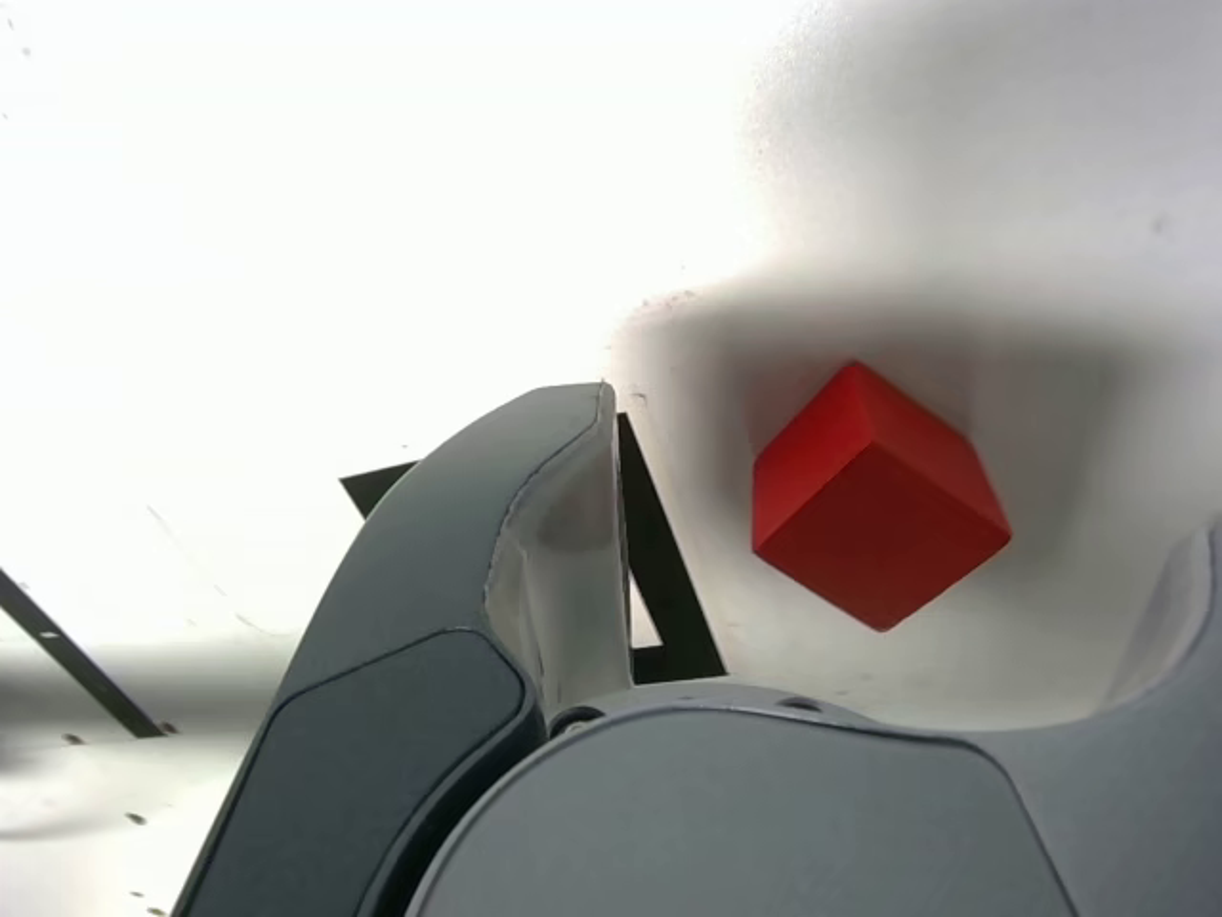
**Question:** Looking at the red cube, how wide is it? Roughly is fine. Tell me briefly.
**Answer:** Roughly 2 inches.

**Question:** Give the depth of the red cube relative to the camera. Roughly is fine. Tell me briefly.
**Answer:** It's roughly 6 inches from the lens.

